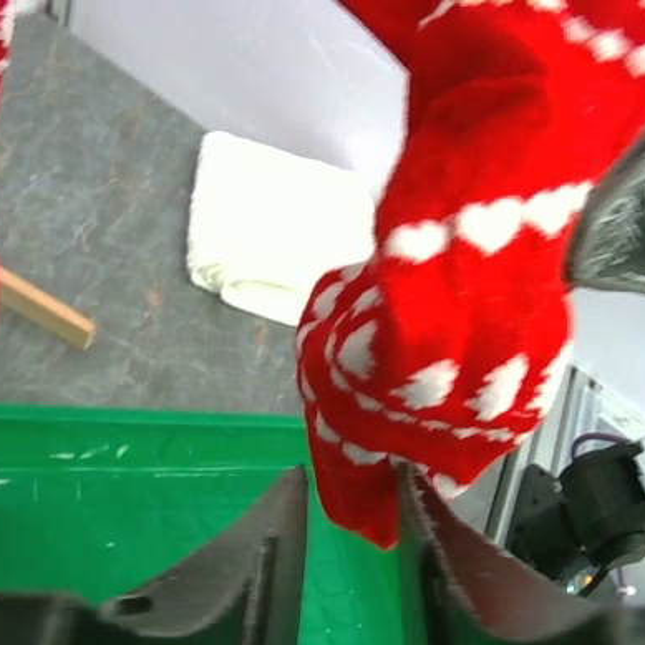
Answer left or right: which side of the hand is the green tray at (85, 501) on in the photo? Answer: Left.
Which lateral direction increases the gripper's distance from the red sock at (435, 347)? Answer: Left.
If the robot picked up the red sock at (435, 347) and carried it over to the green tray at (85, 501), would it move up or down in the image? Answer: Down.
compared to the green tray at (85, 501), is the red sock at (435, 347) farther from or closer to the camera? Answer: Closer.
